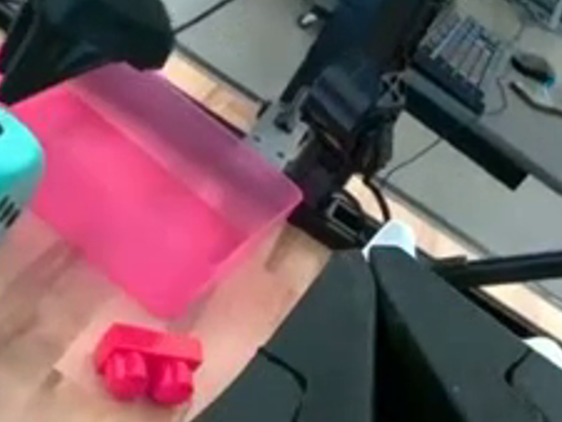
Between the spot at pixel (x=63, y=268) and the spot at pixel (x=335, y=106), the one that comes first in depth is the spot at pixel (x=63, y=268).
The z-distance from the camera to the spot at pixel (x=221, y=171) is twenty-nine inches.
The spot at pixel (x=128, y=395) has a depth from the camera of twenty-one inches.
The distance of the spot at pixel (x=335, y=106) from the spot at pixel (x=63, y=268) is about twelve inches.
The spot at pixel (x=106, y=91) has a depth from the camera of thirty inches.
